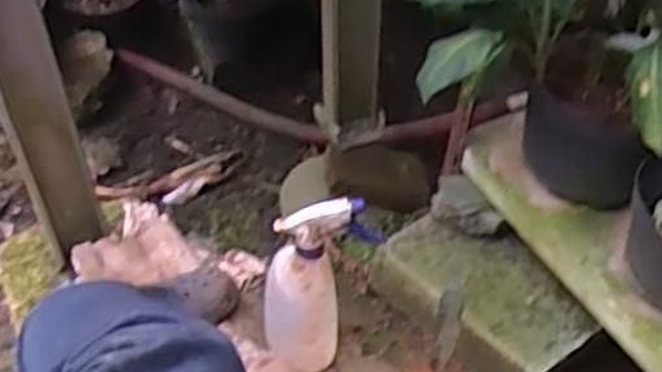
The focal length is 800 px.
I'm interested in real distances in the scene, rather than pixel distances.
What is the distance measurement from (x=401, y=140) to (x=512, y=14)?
46.2 centimetres

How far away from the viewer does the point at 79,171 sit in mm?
1066

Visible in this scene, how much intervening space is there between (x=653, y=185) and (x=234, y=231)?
2.044ft

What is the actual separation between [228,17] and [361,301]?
61.9 centimetres

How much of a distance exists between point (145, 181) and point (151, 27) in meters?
0.333

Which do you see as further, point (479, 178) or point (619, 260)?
point (479, 178)

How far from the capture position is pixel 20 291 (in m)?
1.049

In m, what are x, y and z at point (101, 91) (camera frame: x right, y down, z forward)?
(-0.380, -0.157, 1.363)

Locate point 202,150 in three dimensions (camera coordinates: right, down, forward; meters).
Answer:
(-0.218, -0.060, 1.380)

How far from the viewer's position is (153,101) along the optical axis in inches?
54.92

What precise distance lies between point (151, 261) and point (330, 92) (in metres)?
0.354

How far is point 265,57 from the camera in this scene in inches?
57.36

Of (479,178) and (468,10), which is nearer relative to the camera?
(468,10)

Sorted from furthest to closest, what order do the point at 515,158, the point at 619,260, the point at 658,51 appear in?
1. the point at 515,158
2. the point at 619,260
3. the point at 658,51

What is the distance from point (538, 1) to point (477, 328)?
371mm

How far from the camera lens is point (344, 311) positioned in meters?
1.038

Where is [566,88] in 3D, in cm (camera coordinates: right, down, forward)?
(28.4, -11.7, 95.6)

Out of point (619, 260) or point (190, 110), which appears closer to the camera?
point (619, 260)

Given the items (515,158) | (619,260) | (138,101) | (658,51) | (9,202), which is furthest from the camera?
(138,101)

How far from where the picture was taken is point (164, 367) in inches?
20.40

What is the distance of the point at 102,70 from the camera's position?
1376 millimetres

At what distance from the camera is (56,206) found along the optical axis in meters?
1.049

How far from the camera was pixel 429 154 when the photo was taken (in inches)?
48.98
